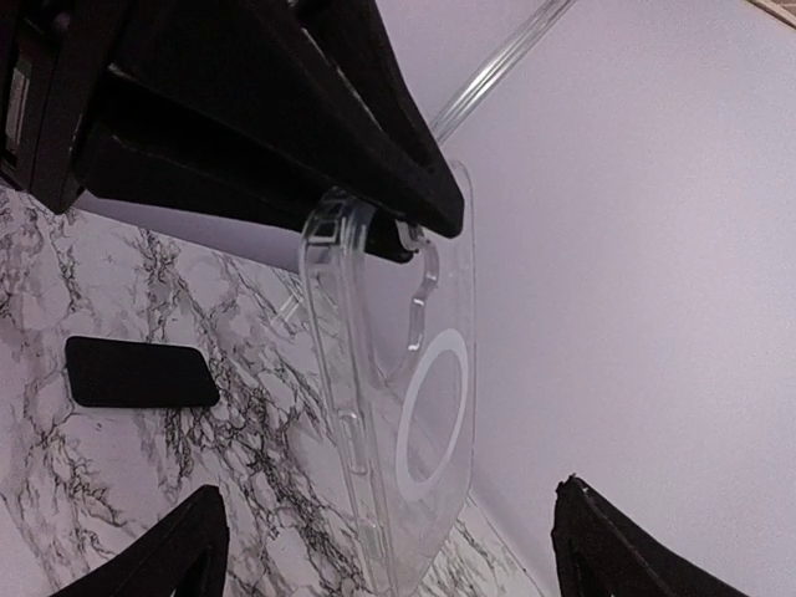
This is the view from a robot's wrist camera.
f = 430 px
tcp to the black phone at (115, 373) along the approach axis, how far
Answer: 19.1 cm or so.
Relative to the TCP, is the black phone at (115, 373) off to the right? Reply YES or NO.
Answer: NO.
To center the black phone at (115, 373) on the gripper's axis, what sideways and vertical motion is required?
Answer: Shift 23.3 cm left and 10.9 cm down.
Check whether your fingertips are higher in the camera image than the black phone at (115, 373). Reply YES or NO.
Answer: NO.
